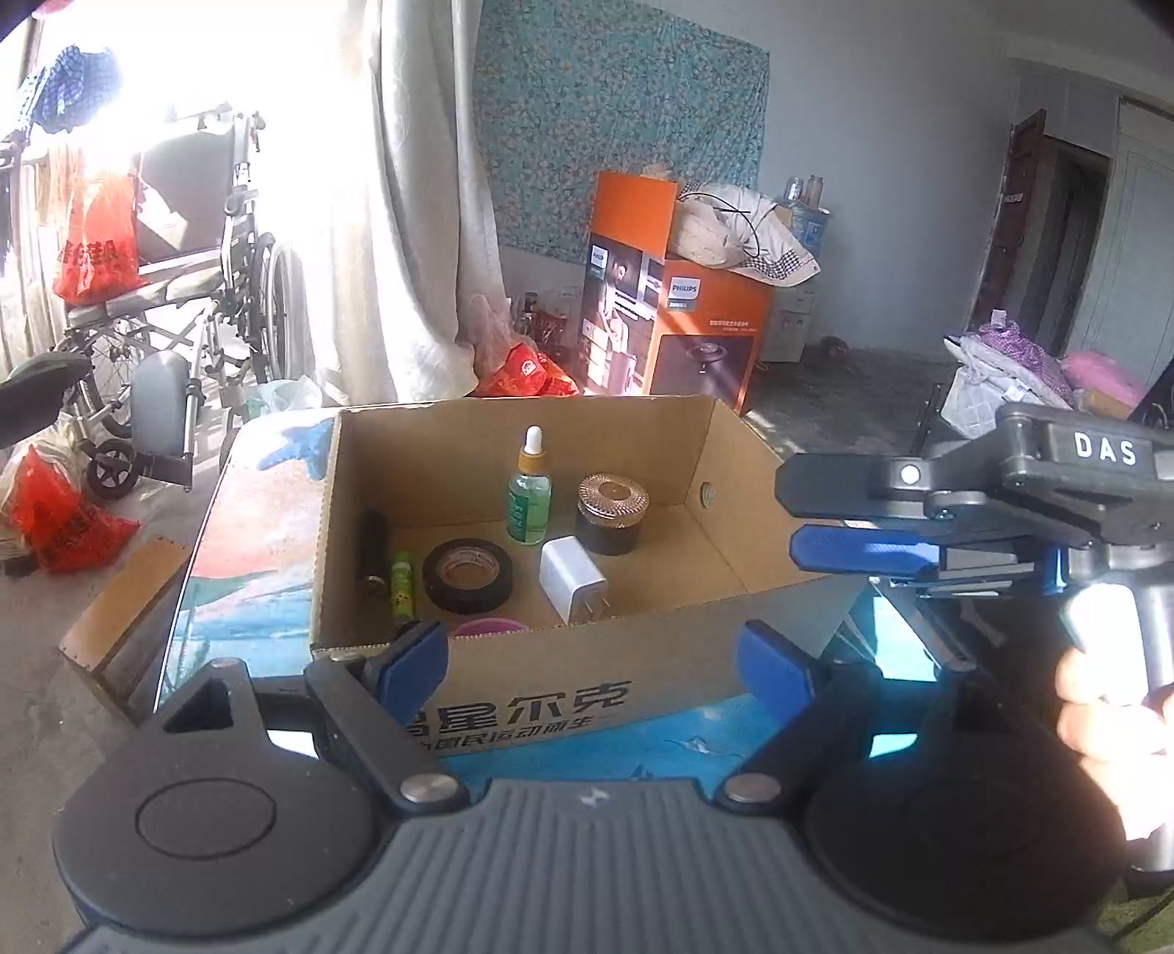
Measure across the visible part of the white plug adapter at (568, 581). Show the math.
Physical size ≈ 4.4 cm
Edges: (546, 596), (596, 564)
Size in the image = √((596 - 546)² + (596 - 564)²) = 59 px
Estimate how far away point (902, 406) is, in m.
2.202
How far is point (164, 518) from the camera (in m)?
1.053
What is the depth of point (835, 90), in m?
1.846
